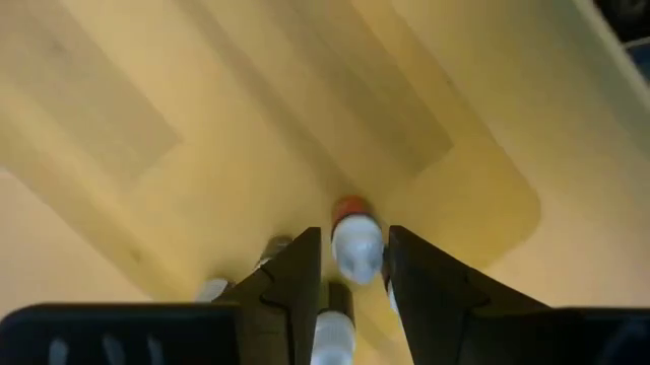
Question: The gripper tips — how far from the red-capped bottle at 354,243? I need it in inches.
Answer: 0.1

